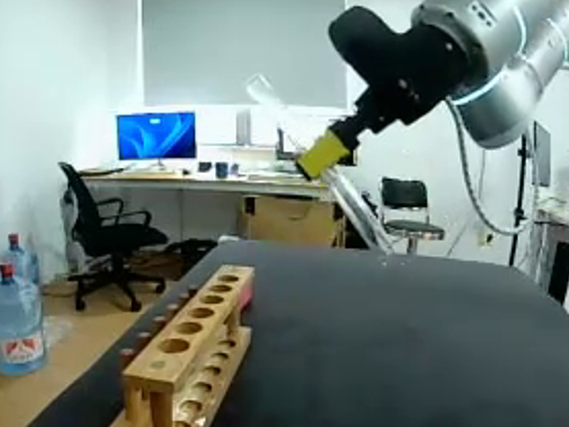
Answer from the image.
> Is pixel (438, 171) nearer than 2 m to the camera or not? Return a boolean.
false
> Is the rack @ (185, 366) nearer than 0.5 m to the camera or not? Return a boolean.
true
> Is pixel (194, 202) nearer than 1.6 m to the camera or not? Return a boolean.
false
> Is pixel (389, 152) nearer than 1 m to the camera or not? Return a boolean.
false
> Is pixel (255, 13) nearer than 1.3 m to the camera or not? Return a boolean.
false
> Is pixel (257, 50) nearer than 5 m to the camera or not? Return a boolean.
true
